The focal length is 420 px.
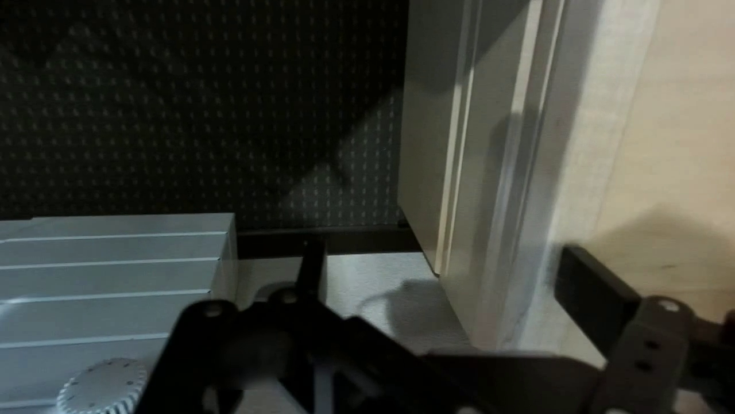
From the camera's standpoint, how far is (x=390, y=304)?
75.3cm

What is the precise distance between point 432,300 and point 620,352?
0.695 metres

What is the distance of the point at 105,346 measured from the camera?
1.435 ft

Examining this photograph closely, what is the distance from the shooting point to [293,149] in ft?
2.870

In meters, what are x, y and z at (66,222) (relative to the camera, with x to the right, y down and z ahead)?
(-0.485, 0.022, 0.678)

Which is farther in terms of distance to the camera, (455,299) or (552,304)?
(455,299)

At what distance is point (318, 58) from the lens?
804 mm

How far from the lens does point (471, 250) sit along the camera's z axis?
47.5 centimetres

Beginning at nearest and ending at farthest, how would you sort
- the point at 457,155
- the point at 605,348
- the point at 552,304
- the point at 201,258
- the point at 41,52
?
1. the point at 605,348
2. the point at 552,304
3. the point at 457,155
4. the point at 201,258
5. the point at 41,52

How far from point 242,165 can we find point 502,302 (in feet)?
2.097

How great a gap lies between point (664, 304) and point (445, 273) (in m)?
0.459

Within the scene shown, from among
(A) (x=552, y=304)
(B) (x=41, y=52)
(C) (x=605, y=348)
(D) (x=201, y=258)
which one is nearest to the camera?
(C) (x=605, y=348)

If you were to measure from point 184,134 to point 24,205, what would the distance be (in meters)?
0.356

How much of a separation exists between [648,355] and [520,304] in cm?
29.4

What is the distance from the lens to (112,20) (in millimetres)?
734

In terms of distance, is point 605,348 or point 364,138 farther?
point 364,138

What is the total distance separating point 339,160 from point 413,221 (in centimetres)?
24.9

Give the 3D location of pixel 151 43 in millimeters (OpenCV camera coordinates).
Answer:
(-389, -296, 757)

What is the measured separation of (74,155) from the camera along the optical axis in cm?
82.0

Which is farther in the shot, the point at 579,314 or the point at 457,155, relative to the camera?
the point at 457,155

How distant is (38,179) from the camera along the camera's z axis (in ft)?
2.720

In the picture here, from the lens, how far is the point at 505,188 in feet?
1.274

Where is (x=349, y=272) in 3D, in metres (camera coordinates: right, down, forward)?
(-0.036, 0.127, 0.838)
